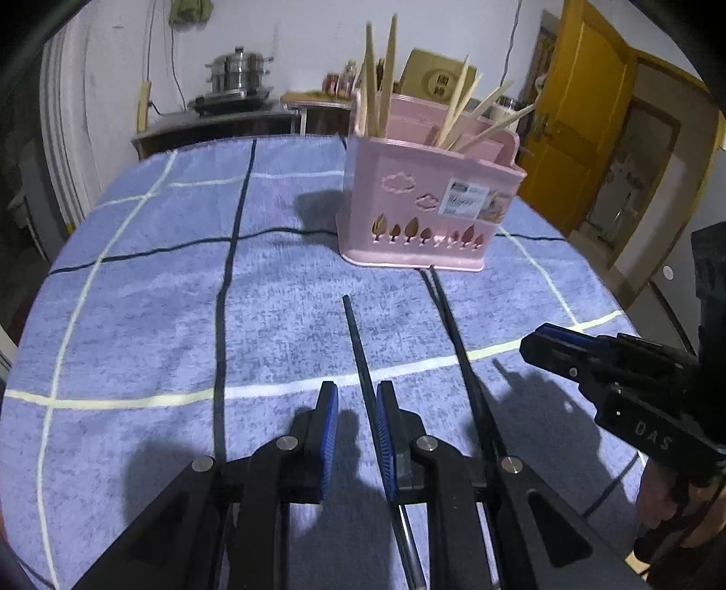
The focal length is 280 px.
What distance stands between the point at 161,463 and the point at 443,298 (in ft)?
0.76

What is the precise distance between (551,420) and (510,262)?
0.602 ft

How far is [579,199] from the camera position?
137.1 centimetres

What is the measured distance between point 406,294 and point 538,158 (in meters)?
1.56

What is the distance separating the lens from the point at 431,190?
0.629 feet

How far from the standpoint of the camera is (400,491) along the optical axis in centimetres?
6.3

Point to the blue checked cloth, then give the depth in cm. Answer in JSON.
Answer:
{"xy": [159, 317], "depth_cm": 16.6}

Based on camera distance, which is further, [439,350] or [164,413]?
[439,350]

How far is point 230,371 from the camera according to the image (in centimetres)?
15.4

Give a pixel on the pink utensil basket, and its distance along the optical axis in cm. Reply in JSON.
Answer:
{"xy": [422, 213], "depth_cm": 20.9}

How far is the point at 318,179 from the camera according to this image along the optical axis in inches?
13.43

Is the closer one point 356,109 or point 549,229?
point 356,109

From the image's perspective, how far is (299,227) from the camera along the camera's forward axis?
0.26m

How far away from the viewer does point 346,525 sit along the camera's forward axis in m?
0.11

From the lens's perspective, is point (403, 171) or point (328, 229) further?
point (328, 229)

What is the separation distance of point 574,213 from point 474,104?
111.4 centimetres

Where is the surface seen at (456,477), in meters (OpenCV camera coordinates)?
(0.025, 0.042, 0.061)

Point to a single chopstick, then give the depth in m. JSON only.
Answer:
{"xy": [358, 345], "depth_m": 0.182}

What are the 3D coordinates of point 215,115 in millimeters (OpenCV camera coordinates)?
(-564, -791, 769)

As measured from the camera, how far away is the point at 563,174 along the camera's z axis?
1197mm
